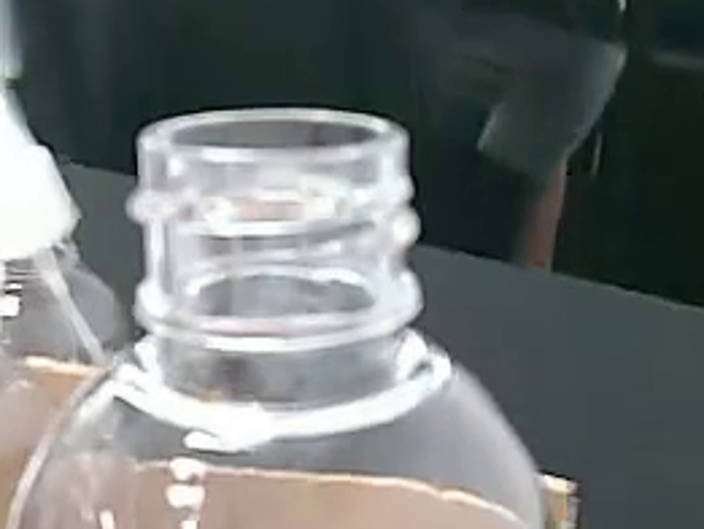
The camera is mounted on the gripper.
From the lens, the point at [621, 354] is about 41.2 cm away.
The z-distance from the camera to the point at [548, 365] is 40.7 cm.
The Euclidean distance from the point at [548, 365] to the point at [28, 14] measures 38.6 cm.
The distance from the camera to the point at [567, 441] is 37.4 cm.
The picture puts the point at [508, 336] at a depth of 42.0 cm.
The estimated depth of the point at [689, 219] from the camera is 151.4 cm.
